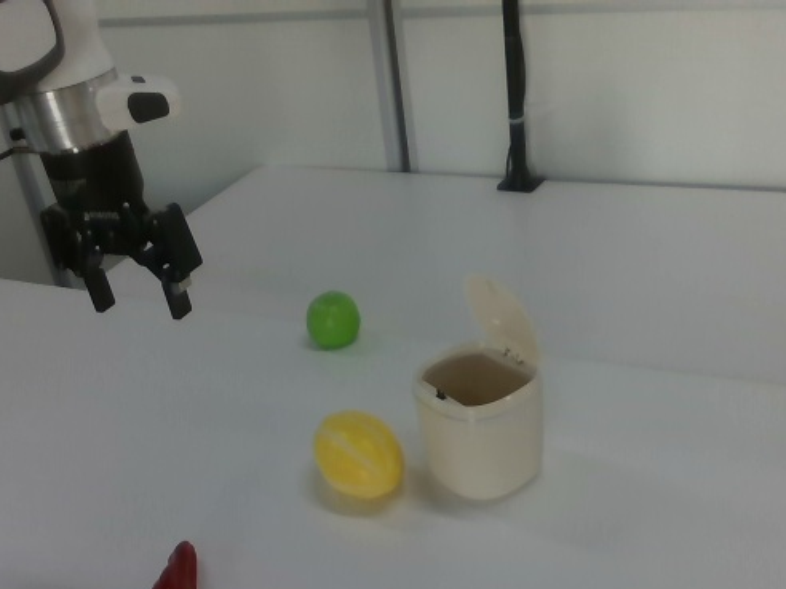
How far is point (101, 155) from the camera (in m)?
0.789
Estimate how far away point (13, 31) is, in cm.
67.5
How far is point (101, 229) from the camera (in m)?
0.846
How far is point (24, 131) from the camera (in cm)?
77.9
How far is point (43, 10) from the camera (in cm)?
69.6
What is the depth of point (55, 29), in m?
0.707
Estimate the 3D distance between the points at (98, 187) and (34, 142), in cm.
5.9
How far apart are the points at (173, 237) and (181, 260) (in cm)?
2.1
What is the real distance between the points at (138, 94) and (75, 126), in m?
0.056
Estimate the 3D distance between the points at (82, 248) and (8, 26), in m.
0.230
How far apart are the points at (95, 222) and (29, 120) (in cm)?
10.8
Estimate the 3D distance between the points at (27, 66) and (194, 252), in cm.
21.0
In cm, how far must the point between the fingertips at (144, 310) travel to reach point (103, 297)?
4.5
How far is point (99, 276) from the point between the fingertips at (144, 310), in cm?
5.4
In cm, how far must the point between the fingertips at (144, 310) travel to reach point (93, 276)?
5.6
